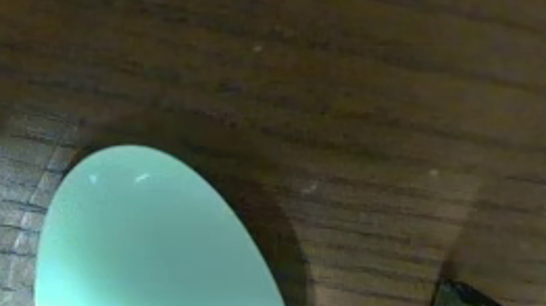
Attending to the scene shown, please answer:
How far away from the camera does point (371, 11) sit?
81 millimetres

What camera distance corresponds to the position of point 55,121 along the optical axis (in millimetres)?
81

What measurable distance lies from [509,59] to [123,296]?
55mm

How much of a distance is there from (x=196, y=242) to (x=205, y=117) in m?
0.02

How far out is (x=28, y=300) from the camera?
3.68 inches

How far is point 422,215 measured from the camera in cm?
9.6

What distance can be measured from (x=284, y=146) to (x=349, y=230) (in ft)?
0.05

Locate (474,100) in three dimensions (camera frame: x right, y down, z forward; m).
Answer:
(0.024, -0.007, 0.089)

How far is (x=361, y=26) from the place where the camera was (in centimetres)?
8.1

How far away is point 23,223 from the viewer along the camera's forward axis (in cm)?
8.7

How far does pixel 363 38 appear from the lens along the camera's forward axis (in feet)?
0.27

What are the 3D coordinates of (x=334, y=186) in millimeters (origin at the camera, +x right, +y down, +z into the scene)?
(7, 4, 92)

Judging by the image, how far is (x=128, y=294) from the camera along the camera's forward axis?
0.281 feet

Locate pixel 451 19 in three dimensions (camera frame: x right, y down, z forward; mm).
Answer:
(20, -16, 83)

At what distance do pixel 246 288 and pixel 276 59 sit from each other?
3.0 centimetres

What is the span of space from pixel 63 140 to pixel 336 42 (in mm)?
35

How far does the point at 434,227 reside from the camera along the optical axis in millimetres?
97
